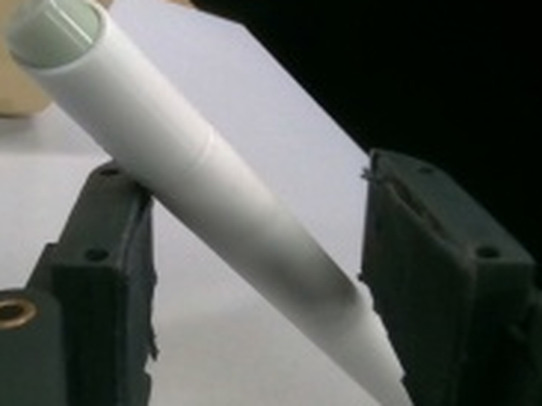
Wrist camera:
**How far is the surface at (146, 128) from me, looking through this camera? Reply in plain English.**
The depth of the surface at (146, 128) is 8.6 centimeters.

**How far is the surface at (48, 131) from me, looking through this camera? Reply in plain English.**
The depth of the surface at (48, 131) is 29.1 centimeters.

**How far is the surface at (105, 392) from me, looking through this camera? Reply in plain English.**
The depth of the surface at (105, 392) is 7.6 centimeters.

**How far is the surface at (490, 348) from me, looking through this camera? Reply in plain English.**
The depth of the surface at (490, 348) is 8.1 centimeters.

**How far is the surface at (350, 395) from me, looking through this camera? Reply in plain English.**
The depth of the surface at (350, 395) is 29.1 centimeters.

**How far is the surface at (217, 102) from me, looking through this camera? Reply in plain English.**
The depth of the surface at (217, 102) is 45.2 centimeters.

